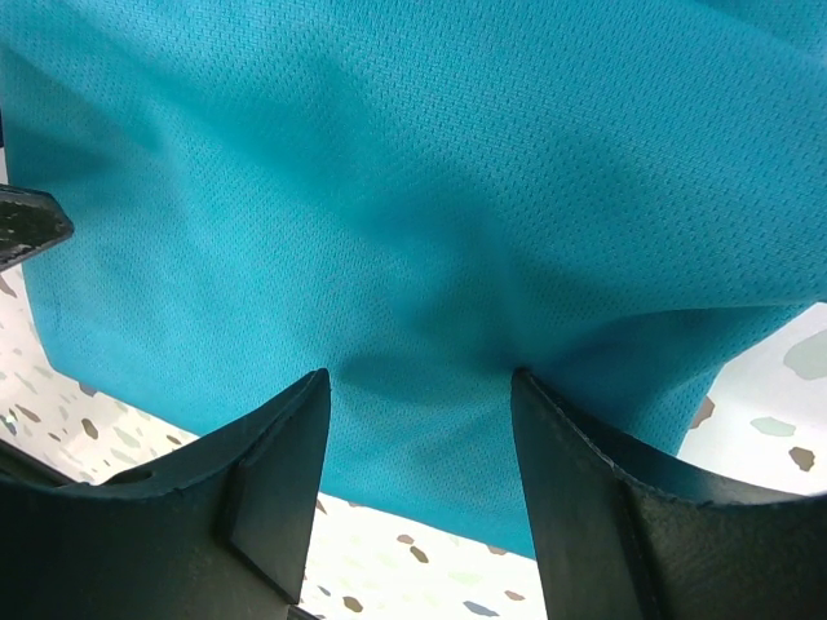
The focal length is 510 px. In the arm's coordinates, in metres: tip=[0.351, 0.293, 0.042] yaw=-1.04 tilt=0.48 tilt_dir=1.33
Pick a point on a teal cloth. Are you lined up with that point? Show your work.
Teal cloth: pixel (420, 199)
Spot straight below the gripper: (421, 375)
Offset right in the picture: about 0.002 m
Offset up in the picture: about 0.055 m
Picture right, in the arm's axes = (cos(yaw), sin(yaw)) = (cos(-1.04), sin(-1.04)) = (0.506, -0.862)
Picture up, in the arm's axes = (-sin(yaw), cos(yaw)) = (0.862, 0.506)
Move = offset right * picture right + offset up * picture up = 0.002 * (0.506, -0.862) + 0.055 * (0.862, 0.506) = (0.048, 0.026) m
Goal = tip + move = (0.351, 0.293) + (0.048, 0.026) = (0.399, 0.319) m
Distance to move = sqrt(0.048^2 + 0.026^2) = 0.055 m
Lined up (within 0.02 m)? 0.055 >= 0.02, so no
